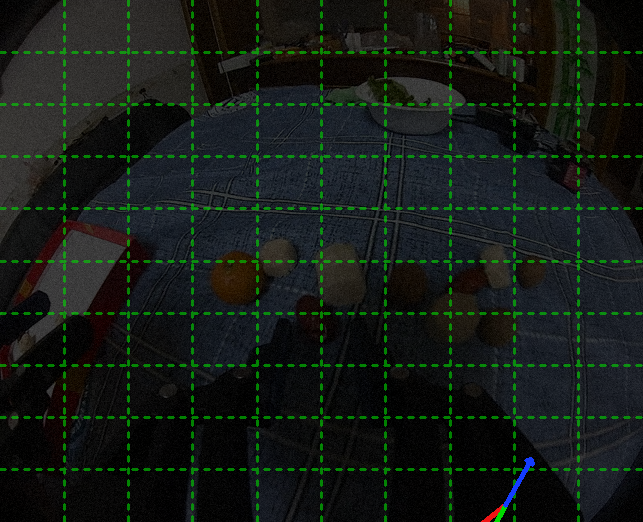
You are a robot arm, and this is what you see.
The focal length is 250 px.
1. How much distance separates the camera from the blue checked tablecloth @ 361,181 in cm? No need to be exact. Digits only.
21
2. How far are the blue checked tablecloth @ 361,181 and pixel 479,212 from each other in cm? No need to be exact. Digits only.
11
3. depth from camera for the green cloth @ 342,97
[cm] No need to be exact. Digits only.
36
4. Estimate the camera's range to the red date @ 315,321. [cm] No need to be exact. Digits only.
12
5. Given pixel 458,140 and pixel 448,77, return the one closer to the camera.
pixel 458,140
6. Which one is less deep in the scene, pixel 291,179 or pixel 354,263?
pixel 354,263
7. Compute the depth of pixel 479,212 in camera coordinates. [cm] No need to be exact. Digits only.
18
